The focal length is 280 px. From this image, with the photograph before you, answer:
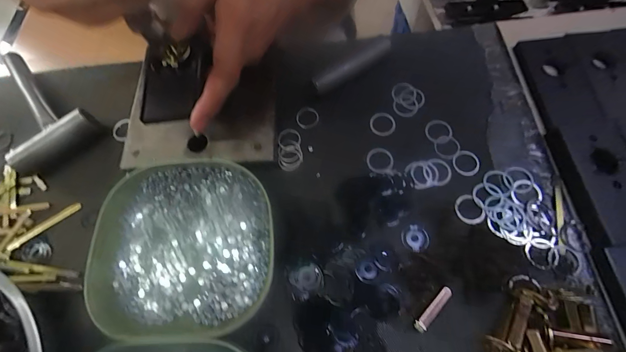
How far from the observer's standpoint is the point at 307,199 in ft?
0.86

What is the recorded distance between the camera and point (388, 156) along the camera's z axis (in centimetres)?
27.2

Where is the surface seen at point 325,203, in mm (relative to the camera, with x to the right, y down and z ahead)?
(12, 25, 261)

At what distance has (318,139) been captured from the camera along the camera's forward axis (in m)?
0.28

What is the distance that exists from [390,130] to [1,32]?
240.5 centimetres

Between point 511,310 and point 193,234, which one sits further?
point 193,234

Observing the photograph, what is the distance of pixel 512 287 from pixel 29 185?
0.46m

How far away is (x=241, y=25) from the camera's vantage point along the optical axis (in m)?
0.23

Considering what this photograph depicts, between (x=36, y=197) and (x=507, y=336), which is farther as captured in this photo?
(x=36, y=197)

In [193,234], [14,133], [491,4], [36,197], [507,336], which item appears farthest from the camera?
[491,4]

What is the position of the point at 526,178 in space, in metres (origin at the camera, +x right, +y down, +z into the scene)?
(0.197, 0.002, 0.258)

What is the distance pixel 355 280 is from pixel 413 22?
1.850 ft

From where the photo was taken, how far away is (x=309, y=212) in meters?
0.26

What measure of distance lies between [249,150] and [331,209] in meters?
0.10

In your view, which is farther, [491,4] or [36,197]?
[491,4]

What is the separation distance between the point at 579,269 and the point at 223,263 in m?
0.30

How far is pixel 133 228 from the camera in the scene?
0.26m

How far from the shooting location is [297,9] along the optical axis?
11.41 inches

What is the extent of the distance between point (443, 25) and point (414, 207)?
0.43 meters

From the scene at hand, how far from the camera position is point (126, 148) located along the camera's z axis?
27.4 centimetres

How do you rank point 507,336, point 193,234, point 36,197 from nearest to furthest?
point 507,336, point 193,234, point 36,197

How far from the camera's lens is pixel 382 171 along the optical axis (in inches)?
10.56

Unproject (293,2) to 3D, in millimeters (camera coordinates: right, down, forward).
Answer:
(-20, -173, 279)
